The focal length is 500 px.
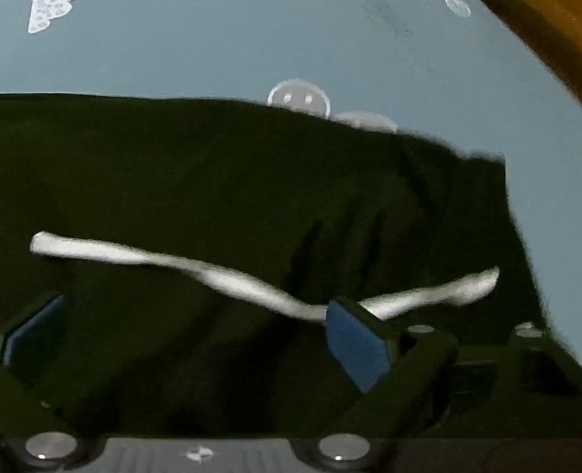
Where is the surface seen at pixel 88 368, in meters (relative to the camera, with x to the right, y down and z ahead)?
(-0.101, 0.069, 0.232)

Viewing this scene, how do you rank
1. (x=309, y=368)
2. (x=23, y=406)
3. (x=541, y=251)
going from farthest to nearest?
(x=541, y=251) → (x=309, y=368) → (x=23, y=406)

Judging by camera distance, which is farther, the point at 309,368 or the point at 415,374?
the point at 309,368

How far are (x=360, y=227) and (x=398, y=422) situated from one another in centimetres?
22.8

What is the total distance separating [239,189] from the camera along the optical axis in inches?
12.56

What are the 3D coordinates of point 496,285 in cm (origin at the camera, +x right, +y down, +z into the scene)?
(12.1, 3.0, 27.2)

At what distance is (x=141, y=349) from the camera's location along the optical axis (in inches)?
9.39

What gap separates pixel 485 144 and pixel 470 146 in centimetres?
1.6

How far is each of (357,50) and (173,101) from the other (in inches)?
7.63

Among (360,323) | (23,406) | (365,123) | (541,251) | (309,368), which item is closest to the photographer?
(23,406)

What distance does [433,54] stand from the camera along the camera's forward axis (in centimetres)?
46.4

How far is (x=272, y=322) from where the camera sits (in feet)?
0.817

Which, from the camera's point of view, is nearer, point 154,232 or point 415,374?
point 415,374

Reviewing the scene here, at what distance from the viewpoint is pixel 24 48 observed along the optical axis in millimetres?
436

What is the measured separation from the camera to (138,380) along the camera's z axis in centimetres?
22.6

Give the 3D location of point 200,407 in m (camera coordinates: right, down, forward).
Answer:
(-0.039, 0.078, 0.214)

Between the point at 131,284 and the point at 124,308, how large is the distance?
1.7 cm

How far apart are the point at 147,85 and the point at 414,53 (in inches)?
10.35

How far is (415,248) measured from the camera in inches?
11.32

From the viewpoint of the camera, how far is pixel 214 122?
1.182ft

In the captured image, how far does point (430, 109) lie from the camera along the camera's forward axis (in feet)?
1.355

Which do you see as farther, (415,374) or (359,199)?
(359,199)

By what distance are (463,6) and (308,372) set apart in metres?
0.495
